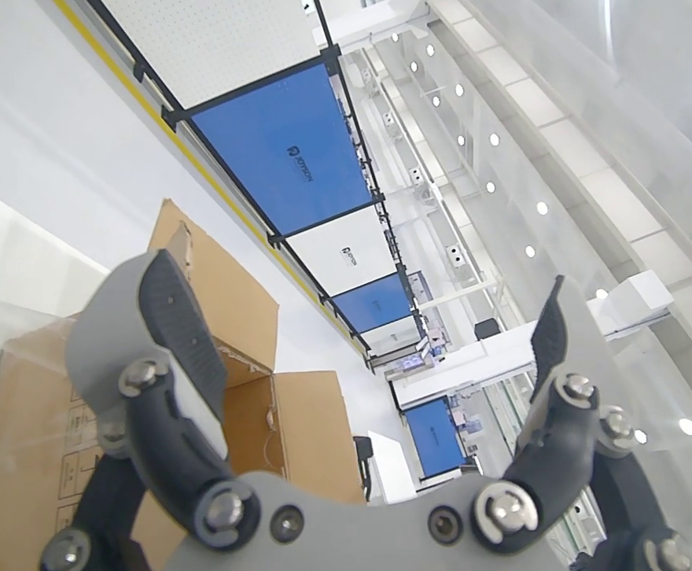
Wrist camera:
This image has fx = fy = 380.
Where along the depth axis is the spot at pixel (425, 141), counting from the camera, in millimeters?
7881

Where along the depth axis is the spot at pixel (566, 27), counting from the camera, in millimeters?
5217

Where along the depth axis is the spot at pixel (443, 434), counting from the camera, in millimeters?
6627

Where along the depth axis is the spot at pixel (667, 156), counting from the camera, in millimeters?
4661

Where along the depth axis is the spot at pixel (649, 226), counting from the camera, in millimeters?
5000

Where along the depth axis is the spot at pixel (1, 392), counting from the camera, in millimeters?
366

